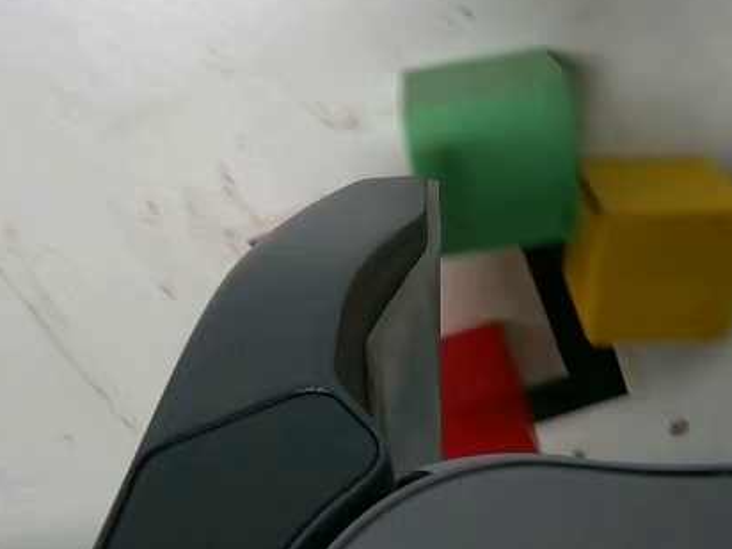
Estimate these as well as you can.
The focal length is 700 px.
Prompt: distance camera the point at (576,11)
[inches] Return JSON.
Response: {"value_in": 7.0}

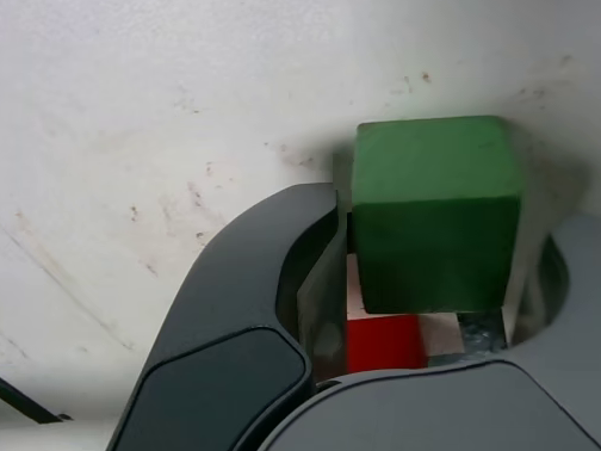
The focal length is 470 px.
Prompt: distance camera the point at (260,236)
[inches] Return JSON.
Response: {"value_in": 3.8}

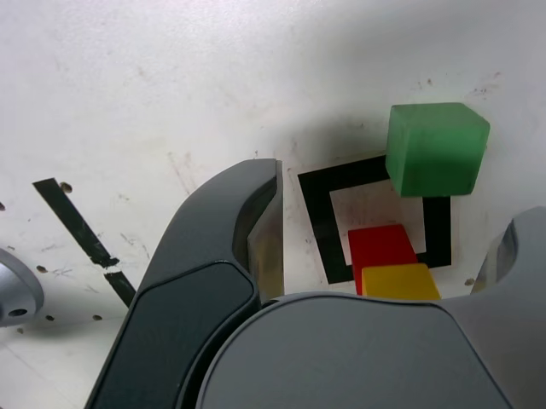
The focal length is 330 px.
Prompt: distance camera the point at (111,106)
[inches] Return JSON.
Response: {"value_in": 8.2}

